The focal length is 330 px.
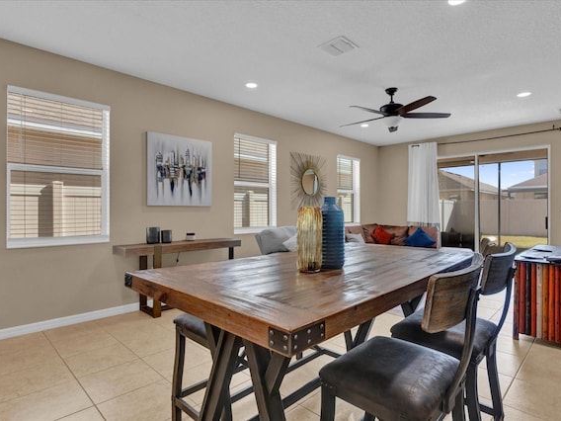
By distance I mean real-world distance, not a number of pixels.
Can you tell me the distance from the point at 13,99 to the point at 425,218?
6612mm

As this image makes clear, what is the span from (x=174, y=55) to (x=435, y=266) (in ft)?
9.77

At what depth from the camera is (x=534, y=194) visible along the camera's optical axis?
222 inches

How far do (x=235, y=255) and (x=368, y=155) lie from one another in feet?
13.5

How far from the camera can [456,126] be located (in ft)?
18.8

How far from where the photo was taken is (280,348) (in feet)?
2.70

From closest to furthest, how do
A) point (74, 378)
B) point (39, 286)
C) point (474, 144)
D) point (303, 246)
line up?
point (303, 246) < point (74, 378) < point (39, 286) < point (474, 144)

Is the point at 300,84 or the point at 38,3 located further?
the point at 300,84

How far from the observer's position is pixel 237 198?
4.81 metres

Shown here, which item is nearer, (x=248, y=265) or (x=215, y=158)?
(x=248, y=265)

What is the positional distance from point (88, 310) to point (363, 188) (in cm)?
551

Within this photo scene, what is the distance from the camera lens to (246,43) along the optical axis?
2.97 m

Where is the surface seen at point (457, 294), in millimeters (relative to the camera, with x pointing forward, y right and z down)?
(1063, 572, 272)

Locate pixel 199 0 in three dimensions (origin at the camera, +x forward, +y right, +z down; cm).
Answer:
(236, -58, -150)

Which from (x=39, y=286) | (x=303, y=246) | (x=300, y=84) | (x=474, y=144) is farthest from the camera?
(x=474, y=144)

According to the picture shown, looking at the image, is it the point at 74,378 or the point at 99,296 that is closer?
the point at 74,378

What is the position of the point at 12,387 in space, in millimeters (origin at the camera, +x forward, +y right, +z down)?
(2109, -1710, 1131)

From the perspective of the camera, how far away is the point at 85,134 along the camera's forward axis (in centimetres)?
343

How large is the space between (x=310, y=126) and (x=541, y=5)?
3.77 metres

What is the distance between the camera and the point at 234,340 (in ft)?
4.12

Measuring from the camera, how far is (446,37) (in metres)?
2.79

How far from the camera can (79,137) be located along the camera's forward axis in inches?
134

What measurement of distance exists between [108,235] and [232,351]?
9.21ft
